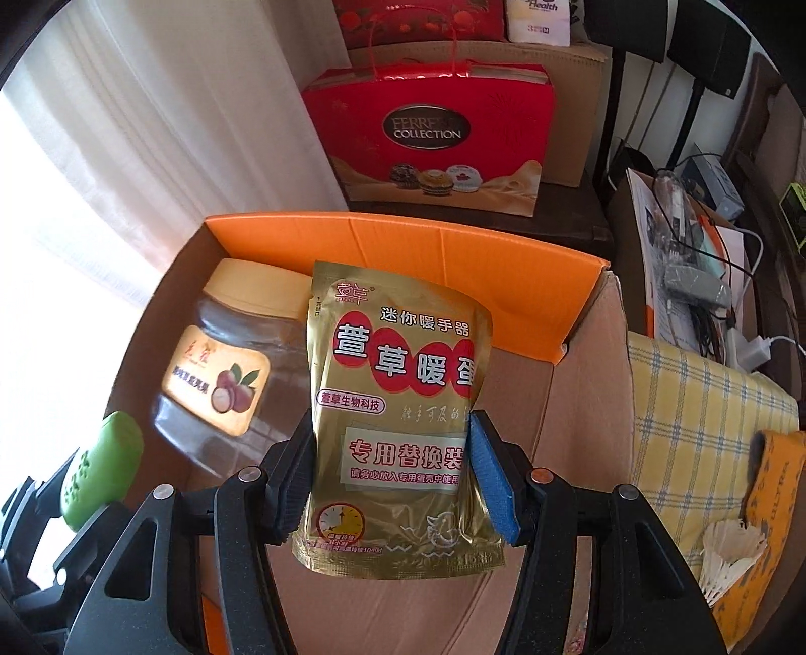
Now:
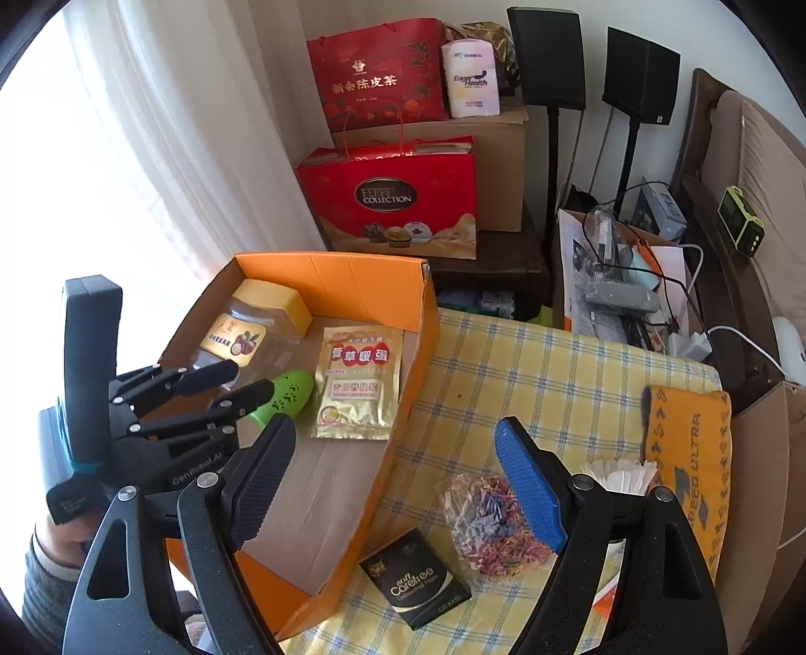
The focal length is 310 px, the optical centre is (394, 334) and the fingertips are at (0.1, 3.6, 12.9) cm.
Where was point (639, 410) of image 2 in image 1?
[747, 458]
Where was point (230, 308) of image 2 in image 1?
[202, 316]
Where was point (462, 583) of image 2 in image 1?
out of view
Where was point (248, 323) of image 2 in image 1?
[235, 348]
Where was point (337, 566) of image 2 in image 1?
out of view
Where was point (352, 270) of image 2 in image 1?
[441, 252]
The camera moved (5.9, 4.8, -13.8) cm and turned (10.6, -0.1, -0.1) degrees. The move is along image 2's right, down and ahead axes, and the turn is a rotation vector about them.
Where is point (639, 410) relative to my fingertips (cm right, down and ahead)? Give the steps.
Same point in image 1: (747, 458)
Lens distortion: too large to triangulate
Depth ≈ 22.2 cm
Right of the camera ≈ 23.4 cm
Down from the camera ≈ 7.3 cm
From the fingertips = (right, down, depth) - fingertips = (23.4, 7.3, 22.2) - (0.1, 3.6, 12.9) = (23.3, 3.7, 9.3) cm
Between the fingers? no
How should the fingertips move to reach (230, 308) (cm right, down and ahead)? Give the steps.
Same point in image 1: (202, 316)
Lens distortion: large, but it mostly cancels out here
Without the rotation = (202, 316) rotated by (-10.6, 0.1, 0.1) degrees = (202, 373)
Parallax in y = 373 - 308 = 65 px
Pixels from centre = 373 - 334 = 39 px
Depth = (focal length * move down - pixels from centre * move ahead) / parallax = (310 * 4.8 - 39 * (-13.8)) / 65 = (1488 - (-538.2)) / 65 = 2026.2 / 65 = 31.2 cm
Right of the camera ≈ -18.3 cm
Down from the camera ≈ -2.9 cm
From the fingertips = (right, down, depth) - fingertips = (-18.3, -2.9, 31.2) - (0.1, 3.6, 12.9) = (-18.4, -6.5, 18.3) cm
Between the fingers? no
